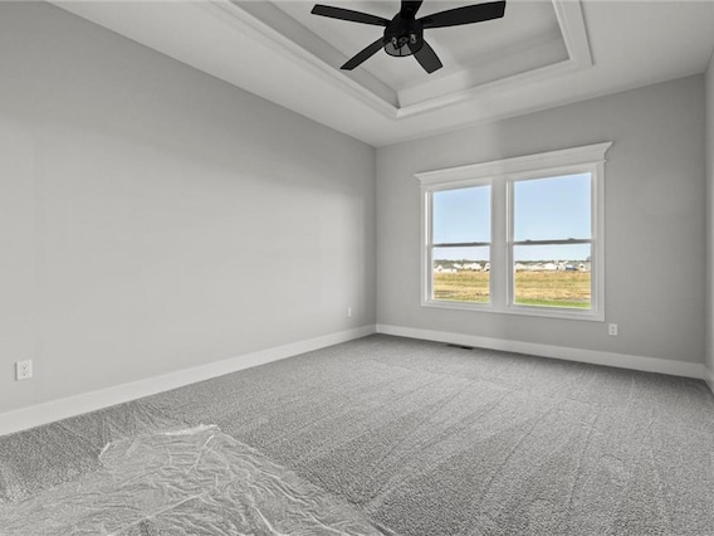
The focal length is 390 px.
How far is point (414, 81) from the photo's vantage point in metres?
4.42

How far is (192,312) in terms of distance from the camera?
11.2ft

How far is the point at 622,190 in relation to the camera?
399cm

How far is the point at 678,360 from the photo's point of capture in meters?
3.75

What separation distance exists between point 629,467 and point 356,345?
3184mm

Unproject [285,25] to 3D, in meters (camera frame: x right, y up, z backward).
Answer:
(-0.60, 2.02, -3.21)

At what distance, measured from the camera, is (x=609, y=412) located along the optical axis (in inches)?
112

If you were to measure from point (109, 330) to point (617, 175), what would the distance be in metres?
4.87

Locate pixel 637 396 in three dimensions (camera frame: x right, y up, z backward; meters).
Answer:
(2.23, -1.02, -3.15)

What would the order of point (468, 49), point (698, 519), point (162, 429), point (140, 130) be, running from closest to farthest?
point (698, 519) < point (162, 429) < point (140, 130) < point (468, 49)

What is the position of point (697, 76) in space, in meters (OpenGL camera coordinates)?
(3.11, 1.75, -3.65)

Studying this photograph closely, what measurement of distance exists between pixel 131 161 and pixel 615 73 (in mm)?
4324

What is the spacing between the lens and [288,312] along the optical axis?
14.3 ft

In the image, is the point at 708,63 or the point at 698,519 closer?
the point at 698,519

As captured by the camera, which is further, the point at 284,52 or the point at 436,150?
the point at 436,150

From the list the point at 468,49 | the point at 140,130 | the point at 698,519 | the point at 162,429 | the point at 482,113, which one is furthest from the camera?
the point at 482,113

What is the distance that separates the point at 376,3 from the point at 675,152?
3.08 m

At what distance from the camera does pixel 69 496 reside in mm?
1725

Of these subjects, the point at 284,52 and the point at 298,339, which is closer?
the point at 284,52

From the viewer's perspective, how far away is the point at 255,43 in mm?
3031

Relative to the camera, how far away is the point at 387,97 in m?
4.53

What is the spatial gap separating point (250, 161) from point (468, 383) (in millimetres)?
3001

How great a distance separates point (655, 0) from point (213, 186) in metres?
3.64
